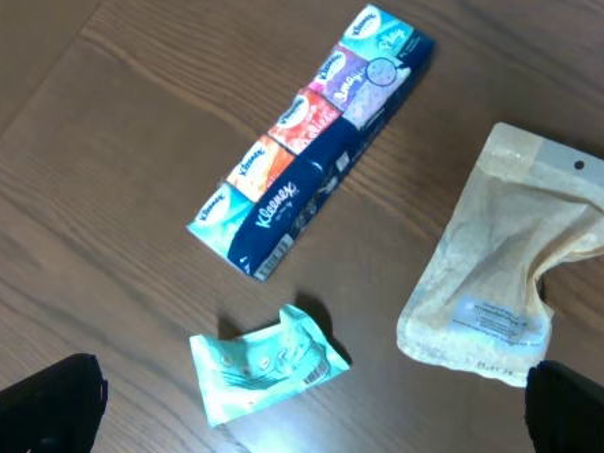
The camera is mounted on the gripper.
<question>Camera-to-surface at (487,392) range? (Unit: mm) Leave out the unit.</question>
<answer>375</answer>
<question>Which object has the greater depth, the surface at (228,232) or the surface at (287,32)?</question>
<answer>surface at (287,32)</answer>
<question>Taking 200 mm as the threshold, is the surface at (341,390) beyond it from the camera? Return a boolean.</question>
<answer>true</answer>
<question>How much distance separates the camera from the surface at (2,433)? (Unit: mm) Leave out the unit.</question>
<answer>68</answer>
<question>Report the depth value at the surface at (582,134). (Unit: mm) Leave out the unit.</question>
<answer>409</answer>
<question>The surface at (582,134) to the surface at (2,433), how far? (Unit: mm) Leave out the unit.</question>
<answer>476</answer>
<question>What's the range from the camera to the surface at (87,202)? (Unit: mm) Leave out the unit.</question>
<answer>464</answer>
